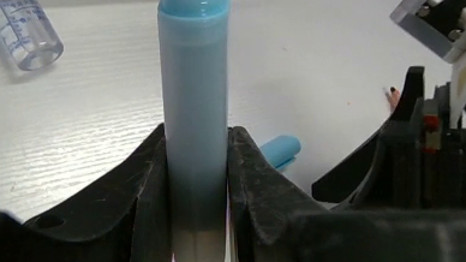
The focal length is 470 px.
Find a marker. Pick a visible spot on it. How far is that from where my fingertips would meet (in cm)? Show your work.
Where the fingertips would meet: pixel (202, 133), depth ~ 14.9 cm
Marker: pixel (195, 4), depth ~ 9.0 cm
Forward = object depth - fingertip depth = 9.0 - 14.9 = -5.9 cm
Right of the fingertips ~ 0.1 cm
Down from the fingertips ~ -3.1 cm
Total distance = sqrt(forward**2 + right**2 + down**2) = sqrt((-5.9)**2 + 0.1**2 + (-3.1)**2) = 6.7 cm
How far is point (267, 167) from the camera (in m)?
0.105
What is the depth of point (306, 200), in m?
0.084
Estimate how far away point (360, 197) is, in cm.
23.4
